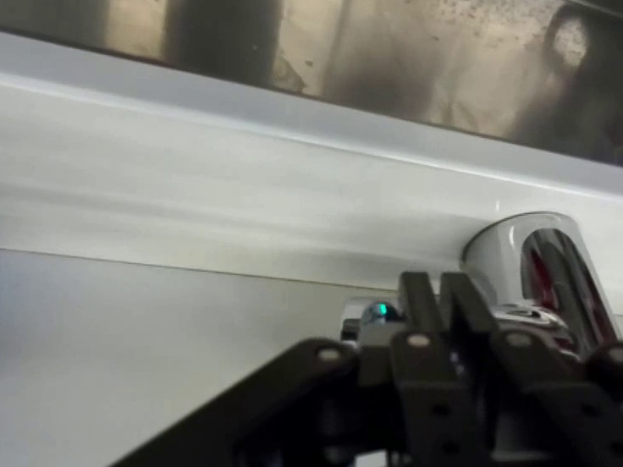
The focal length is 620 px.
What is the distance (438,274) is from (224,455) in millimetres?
219

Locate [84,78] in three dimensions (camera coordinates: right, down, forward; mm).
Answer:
(-69, -47, 191)

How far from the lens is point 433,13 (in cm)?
31.9

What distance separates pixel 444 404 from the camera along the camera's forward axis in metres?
0.098

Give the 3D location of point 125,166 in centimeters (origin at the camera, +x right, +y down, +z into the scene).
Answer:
(-6.3, -2.3, 21.3)

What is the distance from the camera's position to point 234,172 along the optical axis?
22.2 cm

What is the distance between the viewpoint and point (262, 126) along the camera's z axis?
208 millimetres

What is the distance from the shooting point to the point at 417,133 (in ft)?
0.775

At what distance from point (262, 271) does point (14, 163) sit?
0.111m

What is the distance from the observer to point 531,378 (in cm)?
11.0

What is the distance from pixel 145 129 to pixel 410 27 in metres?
0.158

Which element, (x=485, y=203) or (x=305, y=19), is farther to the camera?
(x=305, y=19)

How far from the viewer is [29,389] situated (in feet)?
0.712

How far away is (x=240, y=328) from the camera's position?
0.863 ft

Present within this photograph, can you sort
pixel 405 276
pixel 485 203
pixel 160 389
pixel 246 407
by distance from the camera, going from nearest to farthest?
pixel 246 407 < pixel 405 276 < pixel 160 389 < pixel 485 203

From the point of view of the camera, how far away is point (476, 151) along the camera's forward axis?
0.244 metres

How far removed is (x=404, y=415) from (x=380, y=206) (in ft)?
0.521

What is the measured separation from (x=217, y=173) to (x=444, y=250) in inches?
4.54

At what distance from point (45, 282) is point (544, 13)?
31.0cm

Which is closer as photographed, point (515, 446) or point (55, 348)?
point (515, 446)

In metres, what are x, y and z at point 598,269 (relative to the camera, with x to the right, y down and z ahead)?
(0.144, 0.018, 0.312)

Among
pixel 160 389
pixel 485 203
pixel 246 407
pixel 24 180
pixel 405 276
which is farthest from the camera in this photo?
pixel 485 203

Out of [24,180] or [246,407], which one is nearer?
[246,407]
